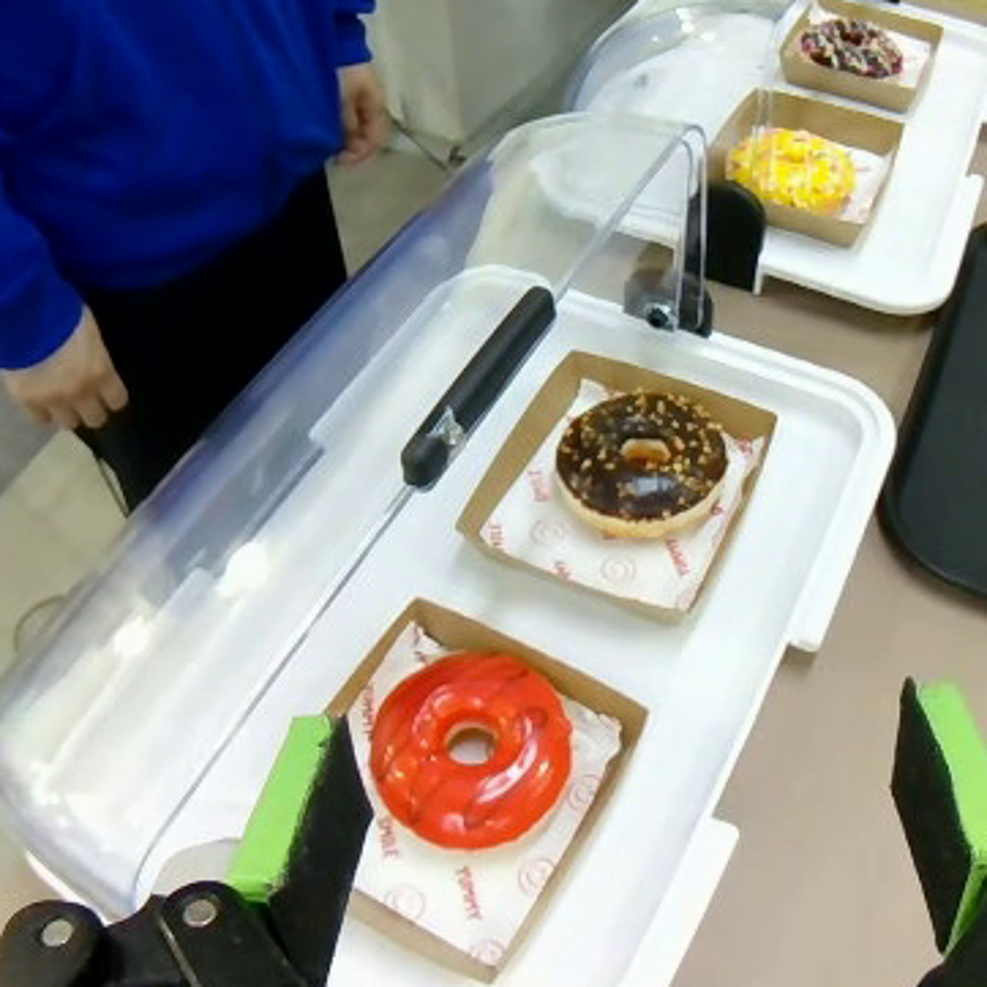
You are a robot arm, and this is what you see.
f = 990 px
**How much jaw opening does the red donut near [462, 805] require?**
The red donut near [462, 805] is approximately 0.088 m in width.

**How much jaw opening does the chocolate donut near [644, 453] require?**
The chocolate donut near [644, 453] is approximately 0.091 m in width.

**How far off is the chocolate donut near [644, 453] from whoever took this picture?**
The chocolate donut near [644, 453] sits 0.536 m from the camera.

